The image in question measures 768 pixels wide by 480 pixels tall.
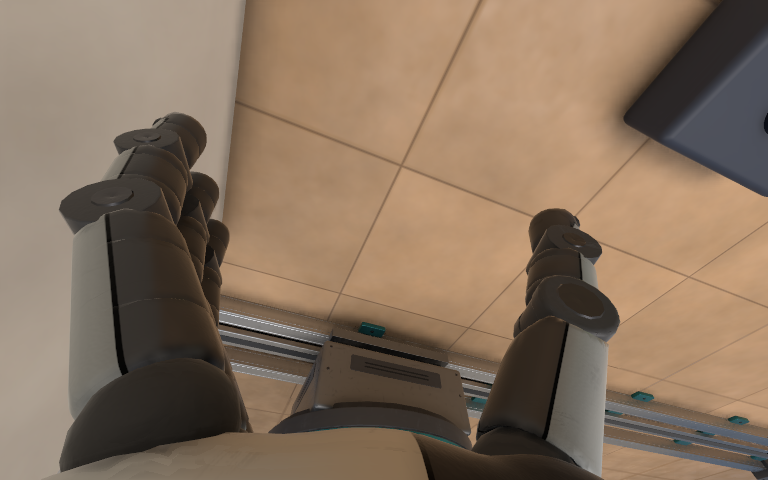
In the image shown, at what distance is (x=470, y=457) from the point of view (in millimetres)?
39

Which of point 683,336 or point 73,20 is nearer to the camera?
point 73,20

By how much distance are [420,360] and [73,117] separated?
71.2 cm

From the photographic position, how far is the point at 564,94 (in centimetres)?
42.6

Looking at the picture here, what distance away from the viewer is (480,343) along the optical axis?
0.790 m

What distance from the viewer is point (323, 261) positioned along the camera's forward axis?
0.618m

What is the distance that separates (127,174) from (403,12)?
15.63 inches

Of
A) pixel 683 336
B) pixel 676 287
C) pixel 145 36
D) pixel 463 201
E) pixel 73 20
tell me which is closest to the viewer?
pixel 73 20

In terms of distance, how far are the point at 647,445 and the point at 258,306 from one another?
139.1 cm

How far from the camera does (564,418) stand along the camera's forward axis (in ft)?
0.202

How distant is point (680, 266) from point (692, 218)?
12.4 cm

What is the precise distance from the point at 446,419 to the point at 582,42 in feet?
2.074

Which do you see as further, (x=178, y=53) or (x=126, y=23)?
(x=178, y=53)

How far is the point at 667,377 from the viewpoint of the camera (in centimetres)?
89.1

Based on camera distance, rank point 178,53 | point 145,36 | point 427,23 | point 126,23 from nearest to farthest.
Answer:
point 126,23 < point 145,36 < point 178,53 < point 427,23

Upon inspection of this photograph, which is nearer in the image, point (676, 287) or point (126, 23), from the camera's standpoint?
point (126, 23)

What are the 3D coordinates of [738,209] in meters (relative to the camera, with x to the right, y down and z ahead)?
(0.606, -0.052, 0.539)

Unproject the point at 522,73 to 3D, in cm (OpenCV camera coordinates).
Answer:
(18.0, -21.6, 41.0)

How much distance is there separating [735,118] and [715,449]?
5.129ft

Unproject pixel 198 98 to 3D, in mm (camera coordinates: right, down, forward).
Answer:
(-191, -146, 325)

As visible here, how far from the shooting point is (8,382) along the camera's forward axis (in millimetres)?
197

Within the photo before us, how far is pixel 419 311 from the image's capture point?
713 mm

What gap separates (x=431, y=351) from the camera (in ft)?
2.472
